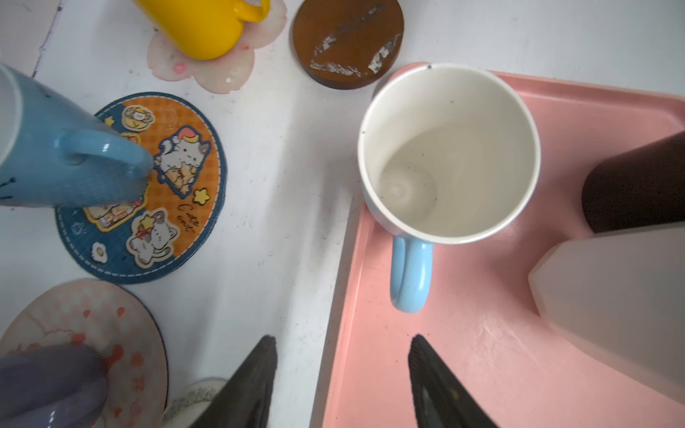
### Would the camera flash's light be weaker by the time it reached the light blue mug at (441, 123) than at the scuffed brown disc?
no

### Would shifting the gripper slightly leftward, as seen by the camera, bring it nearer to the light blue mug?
no

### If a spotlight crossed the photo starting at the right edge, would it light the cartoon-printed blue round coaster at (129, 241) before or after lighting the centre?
after

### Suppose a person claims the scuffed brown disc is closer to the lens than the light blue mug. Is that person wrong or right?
wrong

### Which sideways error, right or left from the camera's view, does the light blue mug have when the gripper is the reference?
right

